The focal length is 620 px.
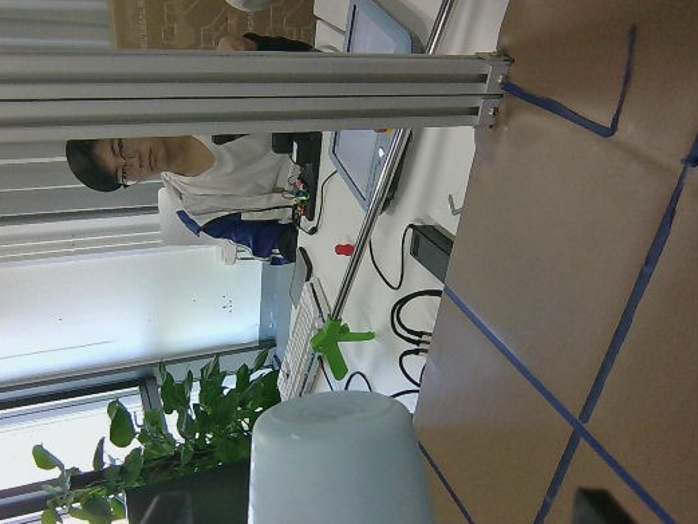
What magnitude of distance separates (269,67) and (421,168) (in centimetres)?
43.4

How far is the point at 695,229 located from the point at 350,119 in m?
0.283

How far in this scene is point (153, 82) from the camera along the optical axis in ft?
1.542

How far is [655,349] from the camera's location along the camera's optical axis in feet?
1.561

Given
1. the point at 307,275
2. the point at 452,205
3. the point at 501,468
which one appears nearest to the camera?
the point at 501,468

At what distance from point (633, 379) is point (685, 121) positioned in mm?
202

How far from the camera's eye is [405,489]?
0.200 meters

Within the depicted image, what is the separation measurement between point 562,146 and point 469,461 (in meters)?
0.391

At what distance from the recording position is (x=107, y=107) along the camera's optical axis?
463mm

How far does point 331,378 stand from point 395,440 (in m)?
1.149

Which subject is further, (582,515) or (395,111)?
(395,111)

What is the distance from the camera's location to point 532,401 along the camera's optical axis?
0.616m

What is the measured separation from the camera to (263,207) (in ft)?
5.509

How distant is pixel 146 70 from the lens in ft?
1.522

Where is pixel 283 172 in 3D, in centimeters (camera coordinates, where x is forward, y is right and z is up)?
(166.5, -17.6, 24.0)

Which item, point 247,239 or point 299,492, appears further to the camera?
point 247,239

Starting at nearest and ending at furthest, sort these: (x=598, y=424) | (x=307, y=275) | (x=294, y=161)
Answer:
(x=598, y=424) → (x=294, y=161) → (x=307, y=275)

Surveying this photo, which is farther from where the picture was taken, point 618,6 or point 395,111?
point 395,111

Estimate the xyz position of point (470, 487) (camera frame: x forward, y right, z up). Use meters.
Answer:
(0.738, 0.146, -0.269)

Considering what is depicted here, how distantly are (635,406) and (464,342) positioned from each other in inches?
9.35

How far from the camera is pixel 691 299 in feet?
1.455

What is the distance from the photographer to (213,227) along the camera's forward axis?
67.96 inches

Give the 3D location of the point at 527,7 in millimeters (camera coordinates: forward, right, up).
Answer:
(557, 158, 226)
